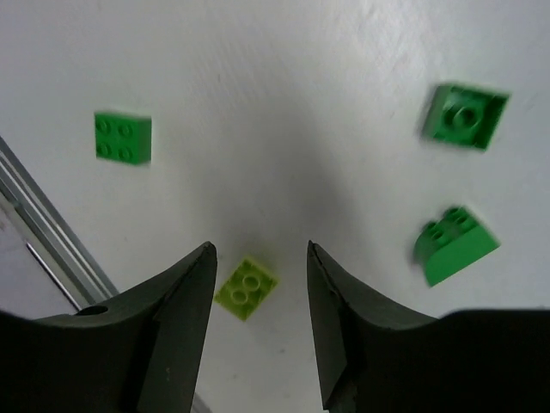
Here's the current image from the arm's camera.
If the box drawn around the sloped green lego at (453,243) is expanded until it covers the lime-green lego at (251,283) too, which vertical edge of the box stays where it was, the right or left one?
right
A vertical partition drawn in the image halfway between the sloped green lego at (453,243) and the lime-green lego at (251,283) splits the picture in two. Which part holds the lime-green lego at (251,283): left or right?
left
